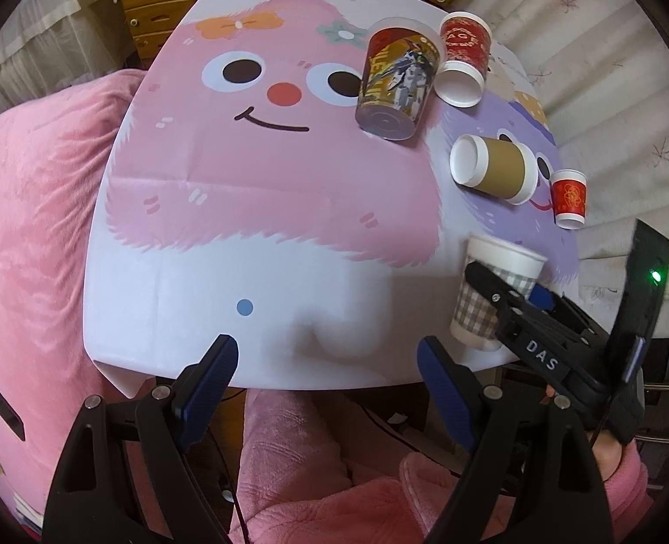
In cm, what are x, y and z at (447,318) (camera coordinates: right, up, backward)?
(11.0, -4.6, -24.3)

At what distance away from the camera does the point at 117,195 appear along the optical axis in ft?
0.57

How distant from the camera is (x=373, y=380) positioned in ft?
0.72

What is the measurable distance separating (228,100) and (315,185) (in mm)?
126

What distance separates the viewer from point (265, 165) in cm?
20.9

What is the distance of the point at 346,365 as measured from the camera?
215 mm

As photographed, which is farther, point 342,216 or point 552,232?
point 552,232

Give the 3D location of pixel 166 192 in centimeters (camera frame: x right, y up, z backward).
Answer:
(-14.1, 6.6, -18.6)

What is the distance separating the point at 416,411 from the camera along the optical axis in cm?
94.3

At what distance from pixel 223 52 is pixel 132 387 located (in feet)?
1.25

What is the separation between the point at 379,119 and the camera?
0.21 meters

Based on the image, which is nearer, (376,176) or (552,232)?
(376,176)

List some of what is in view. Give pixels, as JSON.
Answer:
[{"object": "green light", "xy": [654, 276]}]

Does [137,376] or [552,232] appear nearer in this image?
[137,376]

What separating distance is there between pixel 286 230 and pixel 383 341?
4.93 inches

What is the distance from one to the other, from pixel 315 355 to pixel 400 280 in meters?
0.10

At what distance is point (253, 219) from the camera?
204 mm

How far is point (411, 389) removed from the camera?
3.132ft
